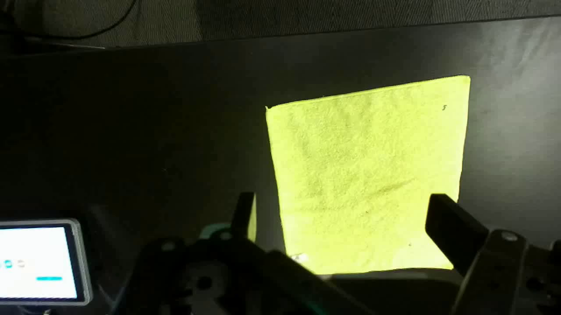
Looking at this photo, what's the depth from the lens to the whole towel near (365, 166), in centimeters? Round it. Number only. 56
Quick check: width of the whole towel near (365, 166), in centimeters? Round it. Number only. 32
